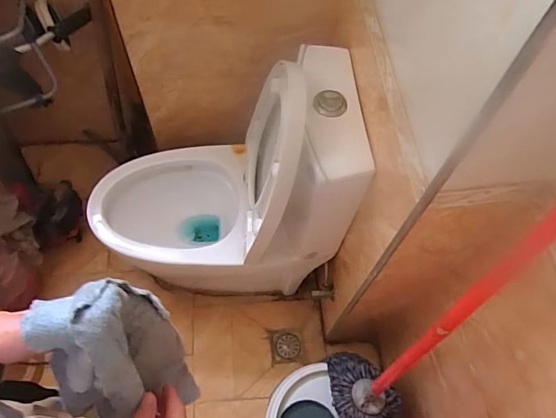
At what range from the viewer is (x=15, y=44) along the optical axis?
42.06 inches

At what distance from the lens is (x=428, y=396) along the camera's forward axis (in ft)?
3.600

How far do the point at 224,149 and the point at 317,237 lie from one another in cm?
41.3

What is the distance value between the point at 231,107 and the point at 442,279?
2.393 feet

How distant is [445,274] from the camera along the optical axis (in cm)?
88.5

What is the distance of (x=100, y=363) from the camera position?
36.1 cm

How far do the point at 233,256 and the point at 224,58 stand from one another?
50.5 cm

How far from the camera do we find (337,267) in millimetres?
1181

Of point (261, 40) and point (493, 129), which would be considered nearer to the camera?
point (493, 129)

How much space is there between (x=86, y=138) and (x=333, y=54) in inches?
44.46

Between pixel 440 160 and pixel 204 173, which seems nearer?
pixel 440 160

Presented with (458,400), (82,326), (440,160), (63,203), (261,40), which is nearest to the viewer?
(82,326)

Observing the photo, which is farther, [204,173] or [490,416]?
[204,173]

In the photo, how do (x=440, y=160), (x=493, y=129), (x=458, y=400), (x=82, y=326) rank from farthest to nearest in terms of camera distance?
1. (x=458, y=400)
2. (x=440, y=160)
3. (x=493, y=129)
4. (x=82, y=326)

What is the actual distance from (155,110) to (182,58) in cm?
19.5

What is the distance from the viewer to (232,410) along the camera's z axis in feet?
4.290

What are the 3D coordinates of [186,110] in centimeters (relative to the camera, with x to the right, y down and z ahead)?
(-26.4, -28.2, 121.8)

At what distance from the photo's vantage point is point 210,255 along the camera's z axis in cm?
108.7

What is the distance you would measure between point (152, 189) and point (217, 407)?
703mm

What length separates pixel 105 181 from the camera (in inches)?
45.19

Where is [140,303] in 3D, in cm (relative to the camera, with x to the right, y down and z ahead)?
(-14.0, 9.6, 42.9)

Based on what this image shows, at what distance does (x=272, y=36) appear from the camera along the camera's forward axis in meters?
1.058

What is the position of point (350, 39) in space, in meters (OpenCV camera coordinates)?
(0.181, -0.422, 1.071)
